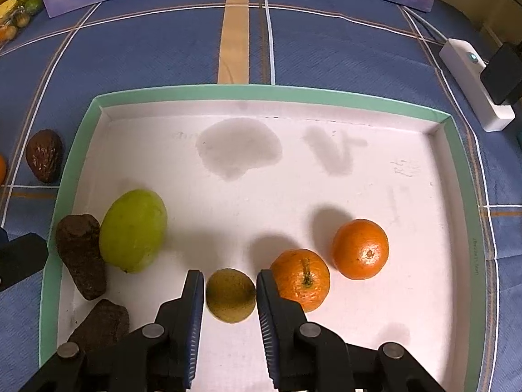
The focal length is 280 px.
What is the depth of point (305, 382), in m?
0.06
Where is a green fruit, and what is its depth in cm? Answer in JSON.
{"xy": [133, 229], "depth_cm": 14.3}
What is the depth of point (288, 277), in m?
0.14
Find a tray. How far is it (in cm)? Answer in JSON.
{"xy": [256, 172], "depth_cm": 18.5}
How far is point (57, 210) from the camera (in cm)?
15.9
